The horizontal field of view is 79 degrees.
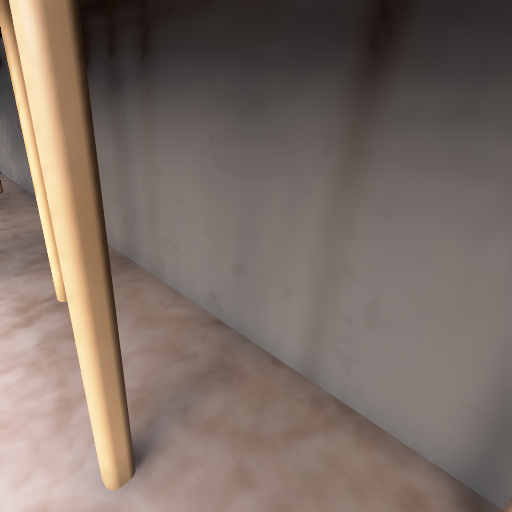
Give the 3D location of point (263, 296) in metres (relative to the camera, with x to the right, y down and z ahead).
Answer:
(0.009, 0.051, 0.388)

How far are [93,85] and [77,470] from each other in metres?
0.58

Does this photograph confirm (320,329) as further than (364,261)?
Yes

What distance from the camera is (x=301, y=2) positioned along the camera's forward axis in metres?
0.26

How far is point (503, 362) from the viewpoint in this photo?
231mm

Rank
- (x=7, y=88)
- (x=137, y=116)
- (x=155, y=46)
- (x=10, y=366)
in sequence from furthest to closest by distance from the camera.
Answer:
(x=7, y=88) > (x=137, y=116) > (x=155, y=46) > (x=10, y=366)

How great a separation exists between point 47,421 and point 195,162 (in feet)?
1.07

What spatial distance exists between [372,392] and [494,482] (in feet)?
0.36

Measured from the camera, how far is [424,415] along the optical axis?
0.930ft

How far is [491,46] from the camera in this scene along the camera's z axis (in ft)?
0.63

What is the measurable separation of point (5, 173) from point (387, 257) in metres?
1.45

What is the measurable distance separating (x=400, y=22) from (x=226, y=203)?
0.24m

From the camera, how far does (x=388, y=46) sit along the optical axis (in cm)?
22.9

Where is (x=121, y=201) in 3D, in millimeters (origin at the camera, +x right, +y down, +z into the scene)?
(-254, -103, 587)

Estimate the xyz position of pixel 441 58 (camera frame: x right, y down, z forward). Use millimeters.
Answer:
(126, -134, 210)

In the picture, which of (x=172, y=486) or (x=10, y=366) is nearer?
(x=172, y=486)

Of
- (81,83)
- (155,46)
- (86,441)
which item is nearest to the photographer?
(81,83)

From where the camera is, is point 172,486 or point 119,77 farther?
point 119,77

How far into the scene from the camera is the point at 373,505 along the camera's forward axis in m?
0.25

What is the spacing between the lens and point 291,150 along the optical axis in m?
0.31

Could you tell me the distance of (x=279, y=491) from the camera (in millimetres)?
257

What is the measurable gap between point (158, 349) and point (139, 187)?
0.28 meters

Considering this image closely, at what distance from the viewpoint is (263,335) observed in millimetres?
407
